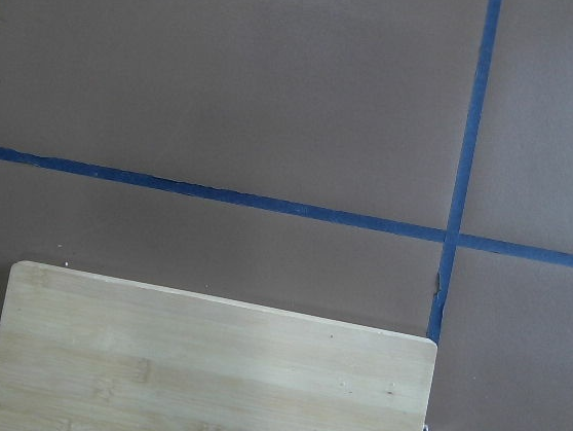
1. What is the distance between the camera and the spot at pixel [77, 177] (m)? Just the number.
0.380
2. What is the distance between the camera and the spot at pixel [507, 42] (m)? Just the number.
0.390
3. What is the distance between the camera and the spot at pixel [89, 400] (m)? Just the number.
0.362
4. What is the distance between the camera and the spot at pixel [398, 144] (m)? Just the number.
0.387
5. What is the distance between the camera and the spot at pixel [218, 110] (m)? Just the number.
0.384
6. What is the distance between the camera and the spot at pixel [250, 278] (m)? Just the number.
0.382
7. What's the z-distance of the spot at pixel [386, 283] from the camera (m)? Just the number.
0.385
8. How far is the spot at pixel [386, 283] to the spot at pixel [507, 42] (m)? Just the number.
0.219
